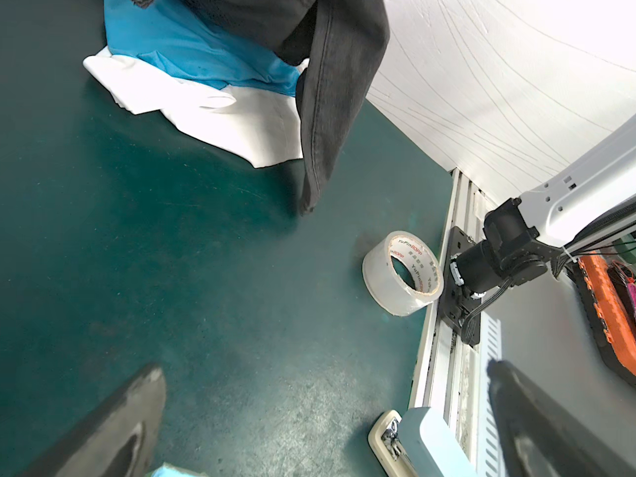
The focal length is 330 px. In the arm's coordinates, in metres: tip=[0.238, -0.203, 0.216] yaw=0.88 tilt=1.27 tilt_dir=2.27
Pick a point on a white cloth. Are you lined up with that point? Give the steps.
White cloth: at (248, 122)
Spot straight below the gripper: (187, 463)
Gap right in the image ≈ -0.011 m (as if seen from straight overhead; perspective puts the point's pixel right of the landing spot)
Gap up in the image ≈ 0.336 m
Image right, in the arm's axes = (cos(yaw), sin(yaw)) = (cos(0.88), sin(0.88)) = (0.637, 0.771)
Image up, in the arm's axes = (-sin(yaw), cos(yaw)) = (-0.771, 0.637)
Move = gap right · image right + gap up · image up = -0.011 · (0.637, 0.771) + 0.336 · (-0.771, 0.637) = (-0.266, 0.206) m
Goal = tip + move = (0.238, -0.203) + (-0.266, 0.206) = (-0.028, 0.003) m
Distance to move = √((-0.266)² + 0.206²) = 0.336 m
Lined up (within 0.02 m)? 0.336 ≥ 0.02, so no
